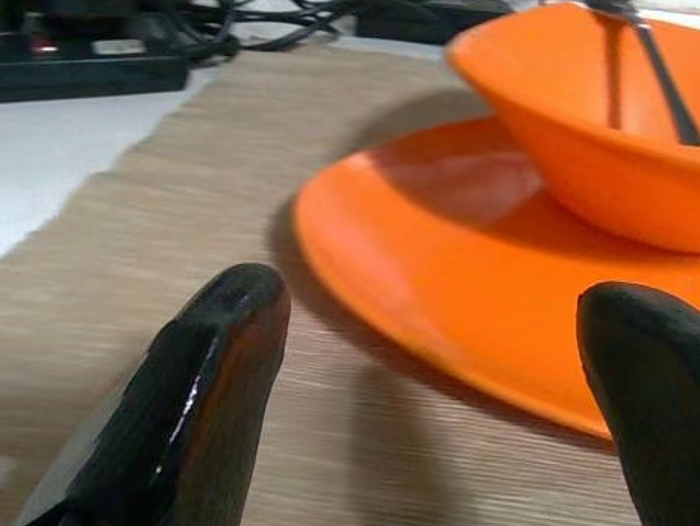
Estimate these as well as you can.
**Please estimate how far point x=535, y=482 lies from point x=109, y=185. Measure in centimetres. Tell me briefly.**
From point x=535, y=482 to point x=109, y=185 it is 20.2 centimetres.

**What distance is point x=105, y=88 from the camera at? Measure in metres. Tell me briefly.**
Looking through the camera, point x=105, y=88 is about 0.353 metres away.

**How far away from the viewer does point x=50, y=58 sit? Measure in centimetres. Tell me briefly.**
The camera sees point x=50, y=58 at a depth of 33.5 centimetres.

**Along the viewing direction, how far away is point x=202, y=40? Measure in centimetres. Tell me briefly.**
In this image, the depth of point x=202, y=40 is roughly 41.5 centimetres.

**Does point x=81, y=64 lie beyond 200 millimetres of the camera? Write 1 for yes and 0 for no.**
1

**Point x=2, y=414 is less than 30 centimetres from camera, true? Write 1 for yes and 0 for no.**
1

